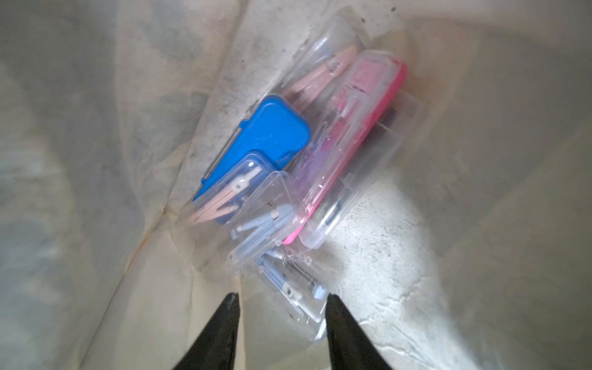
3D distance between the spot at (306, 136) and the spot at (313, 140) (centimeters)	0.8
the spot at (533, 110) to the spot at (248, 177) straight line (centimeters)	20.7
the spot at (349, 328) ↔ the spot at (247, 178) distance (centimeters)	14.3
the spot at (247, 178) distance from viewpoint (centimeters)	19.0
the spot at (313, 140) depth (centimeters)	16.7
